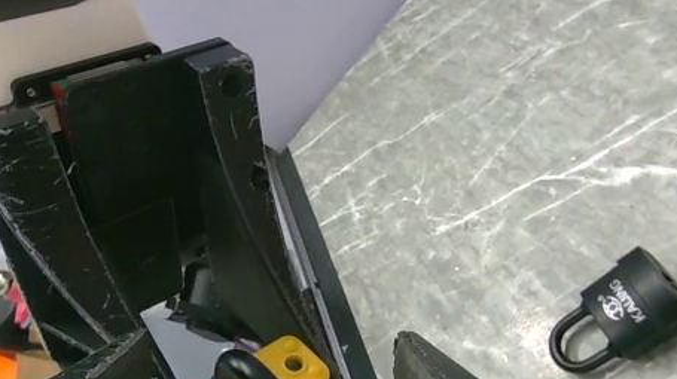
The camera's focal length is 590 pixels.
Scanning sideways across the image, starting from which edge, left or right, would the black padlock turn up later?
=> left
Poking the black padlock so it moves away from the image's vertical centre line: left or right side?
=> left
